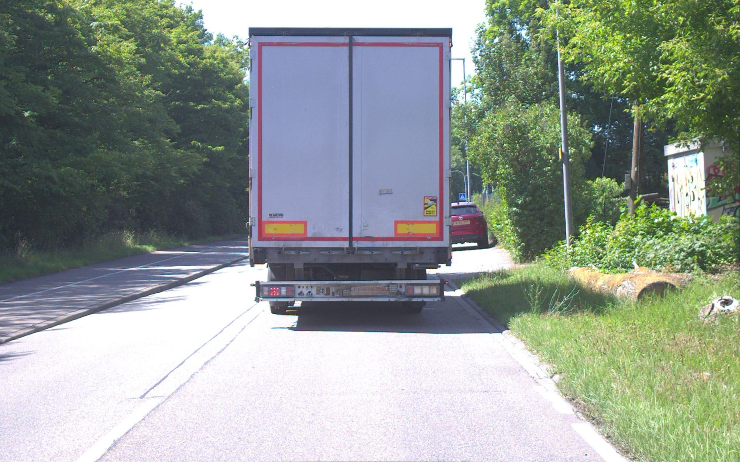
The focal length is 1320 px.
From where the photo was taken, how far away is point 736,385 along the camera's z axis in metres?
9.48

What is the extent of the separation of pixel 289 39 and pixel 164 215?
5256cm

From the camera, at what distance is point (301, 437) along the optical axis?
8760 millimetres

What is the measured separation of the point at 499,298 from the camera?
1975cm

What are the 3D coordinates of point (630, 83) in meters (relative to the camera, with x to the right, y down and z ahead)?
(4.06, -2.19, 20.35)

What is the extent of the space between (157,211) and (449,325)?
5187cm

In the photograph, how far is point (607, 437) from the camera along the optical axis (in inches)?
337

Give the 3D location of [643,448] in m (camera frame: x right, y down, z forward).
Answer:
(1.64, 1.32, 7.86)

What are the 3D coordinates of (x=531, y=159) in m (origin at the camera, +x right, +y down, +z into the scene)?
(4.15, -1.67, 33.46)

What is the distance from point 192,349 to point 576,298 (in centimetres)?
570

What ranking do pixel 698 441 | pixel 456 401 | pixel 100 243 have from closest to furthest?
pixel 698 441 < pixel 456 401 < pixel 100 243

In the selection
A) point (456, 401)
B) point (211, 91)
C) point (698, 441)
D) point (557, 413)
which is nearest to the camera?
point (698, 441)

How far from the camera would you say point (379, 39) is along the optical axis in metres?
16.2

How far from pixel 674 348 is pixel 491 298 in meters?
9.52

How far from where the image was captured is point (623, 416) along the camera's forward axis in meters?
8.78

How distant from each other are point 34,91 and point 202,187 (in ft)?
122

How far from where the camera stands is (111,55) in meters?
45.4

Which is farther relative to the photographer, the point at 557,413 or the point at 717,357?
the point at 717,357

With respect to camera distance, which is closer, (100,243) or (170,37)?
(100,243)

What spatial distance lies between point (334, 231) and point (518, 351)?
3192 mm

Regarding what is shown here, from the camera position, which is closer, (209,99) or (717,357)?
(717,357)

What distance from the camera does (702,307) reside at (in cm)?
1354

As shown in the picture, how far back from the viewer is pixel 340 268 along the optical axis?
64.2 ft
